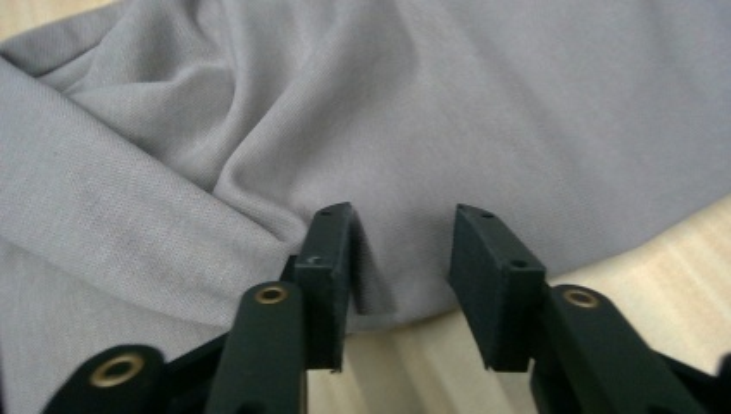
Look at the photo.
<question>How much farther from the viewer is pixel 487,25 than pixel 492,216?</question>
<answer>~59 mm.</answer>
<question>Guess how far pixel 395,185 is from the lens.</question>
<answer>~115 mm.</answer>
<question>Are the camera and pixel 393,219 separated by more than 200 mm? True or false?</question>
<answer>False.</answer>
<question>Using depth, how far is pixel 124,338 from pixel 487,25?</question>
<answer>~165 mm.</answer>
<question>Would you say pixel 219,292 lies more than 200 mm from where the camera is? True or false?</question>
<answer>False.</answer>
